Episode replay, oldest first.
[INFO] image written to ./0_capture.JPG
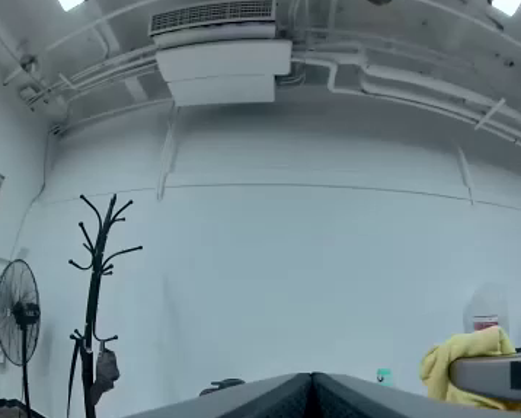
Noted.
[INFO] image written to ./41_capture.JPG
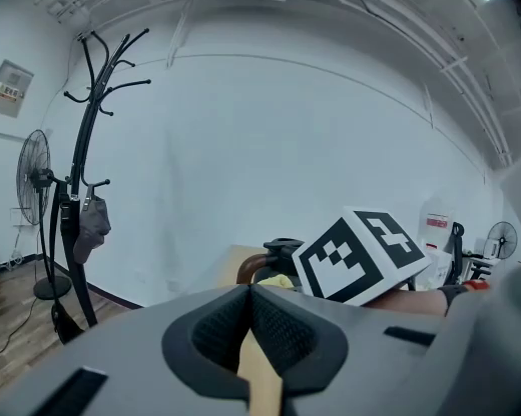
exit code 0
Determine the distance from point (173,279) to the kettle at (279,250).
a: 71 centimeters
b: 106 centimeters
b

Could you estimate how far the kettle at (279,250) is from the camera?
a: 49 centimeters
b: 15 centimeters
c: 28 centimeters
c

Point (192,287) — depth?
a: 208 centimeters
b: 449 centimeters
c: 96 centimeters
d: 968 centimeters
c

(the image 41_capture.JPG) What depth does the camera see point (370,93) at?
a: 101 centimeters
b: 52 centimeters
a

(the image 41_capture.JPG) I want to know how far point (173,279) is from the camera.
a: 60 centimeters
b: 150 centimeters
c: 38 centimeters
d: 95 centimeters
d

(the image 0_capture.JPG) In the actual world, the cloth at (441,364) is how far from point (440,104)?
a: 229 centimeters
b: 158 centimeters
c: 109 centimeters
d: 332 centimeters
a

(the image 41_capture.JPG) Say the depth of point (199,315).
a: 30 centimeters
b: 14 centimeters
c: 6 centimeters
c

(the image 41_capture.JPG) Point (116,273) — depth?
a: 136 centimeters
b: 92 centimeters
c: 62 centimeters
b

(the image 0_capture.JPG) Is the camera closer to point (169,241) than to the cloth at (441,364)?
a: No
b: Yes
a

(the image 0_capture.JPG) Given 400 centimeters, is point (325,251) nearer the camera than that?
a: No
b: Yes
b

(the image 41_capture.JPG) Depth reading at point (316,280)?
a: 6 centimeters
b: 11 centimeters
b

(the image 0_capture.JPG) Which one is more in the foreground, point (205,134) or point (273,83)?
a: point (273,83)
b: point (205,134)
a

